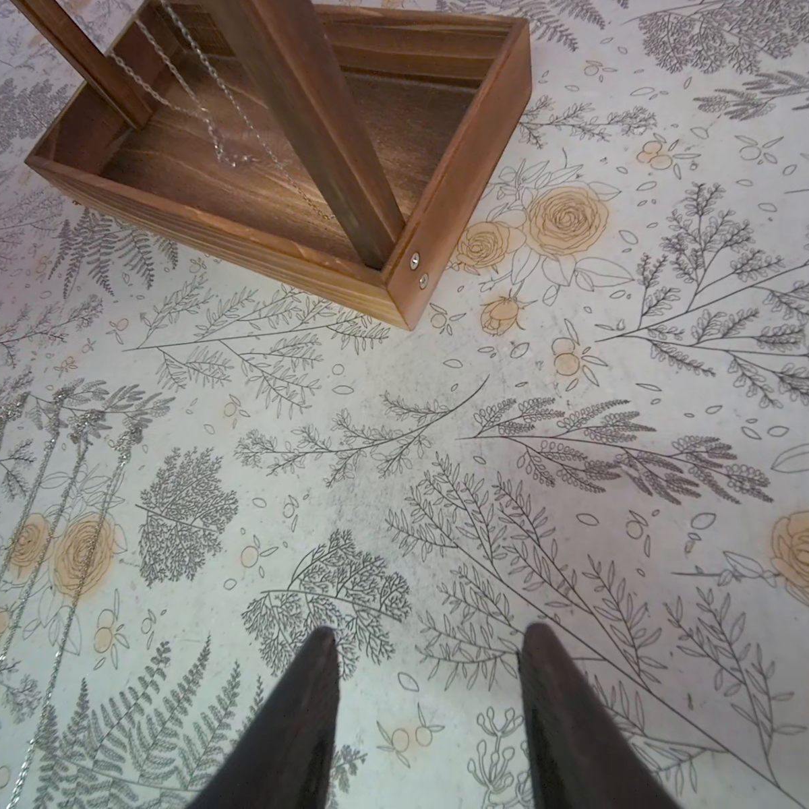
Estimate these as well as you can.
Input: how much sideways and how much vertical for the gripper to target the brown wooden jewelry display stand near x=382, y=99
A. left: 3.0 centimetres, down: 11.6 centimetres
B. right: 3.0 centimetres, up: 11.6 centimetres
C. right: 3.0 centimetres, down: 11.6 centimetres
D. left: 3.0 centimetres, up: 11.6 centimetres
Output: D
